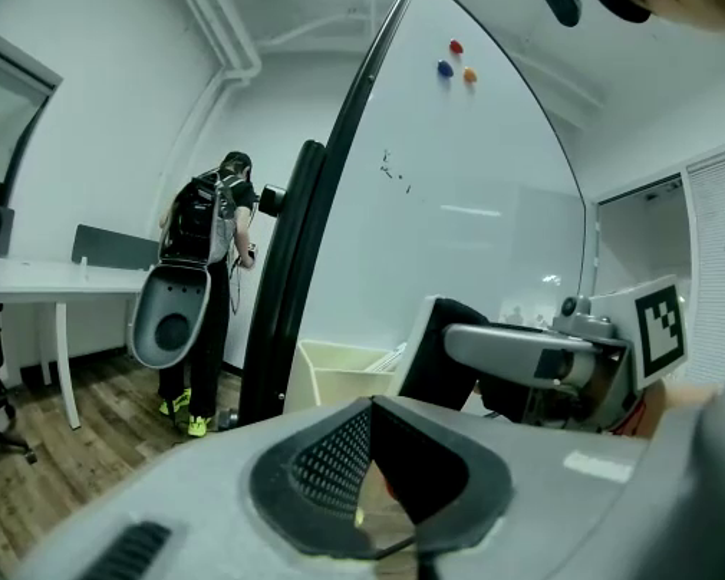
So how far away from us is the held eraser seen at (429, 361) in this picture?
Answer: 145 mm.
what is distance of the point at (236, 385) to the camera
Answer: 1656 mm.
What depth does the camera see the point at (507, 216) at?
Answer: 330 mm.
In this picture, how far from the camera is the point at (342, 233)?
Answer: 194 mm.
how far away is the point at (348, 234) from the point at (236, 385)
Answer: 2036 mm.
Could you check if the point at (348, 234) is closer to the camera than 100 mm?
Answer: No.
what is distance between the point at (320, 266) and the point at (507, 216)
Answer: 343 mm.
